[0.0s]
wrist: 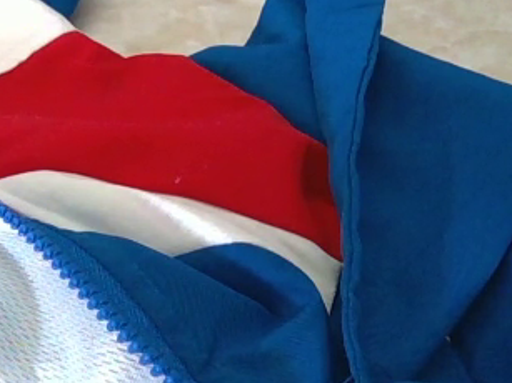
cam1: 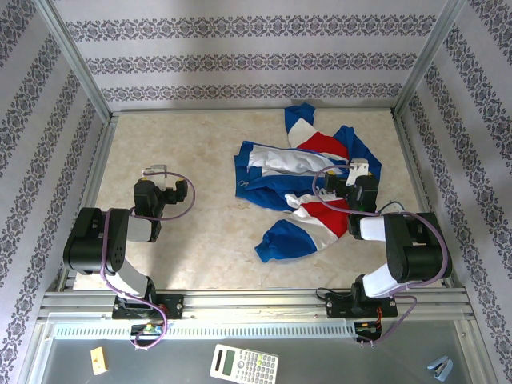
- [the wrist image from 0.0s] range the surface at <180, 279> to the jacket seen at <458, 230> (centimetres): 8.7
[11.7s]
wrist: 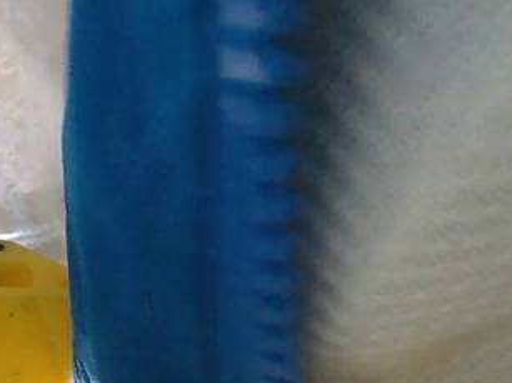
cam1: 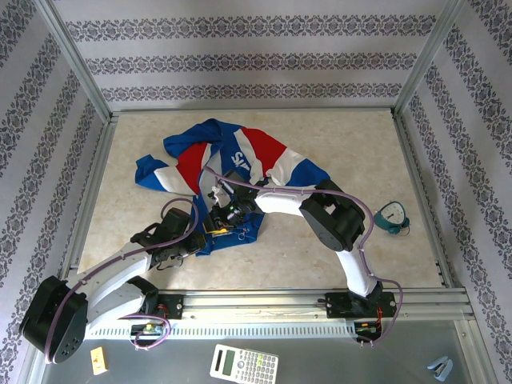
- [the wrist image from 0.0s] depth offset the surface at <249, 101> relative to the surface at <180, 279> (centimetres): 7.2
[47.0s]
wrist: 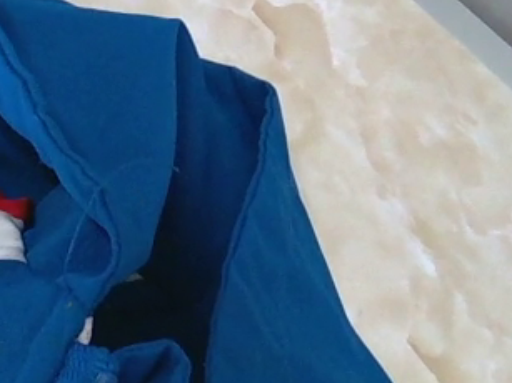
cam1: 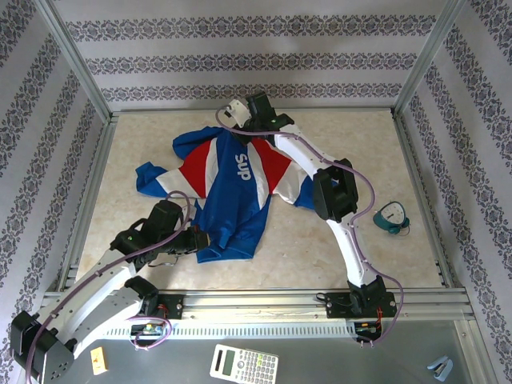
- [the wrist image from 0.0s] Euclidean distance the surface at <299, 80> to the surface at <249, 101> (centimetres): 2.2
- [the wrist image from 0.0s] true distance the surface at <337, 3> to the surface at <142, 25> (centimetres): 13.8
